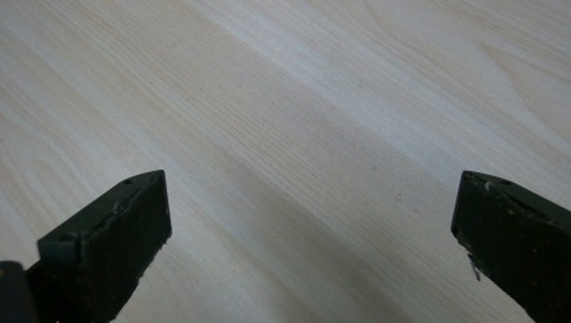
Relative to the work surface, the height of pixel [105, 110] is 0 inches.
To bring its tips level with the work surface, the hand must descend 1 inch.
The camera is 6 inches above the work surface.
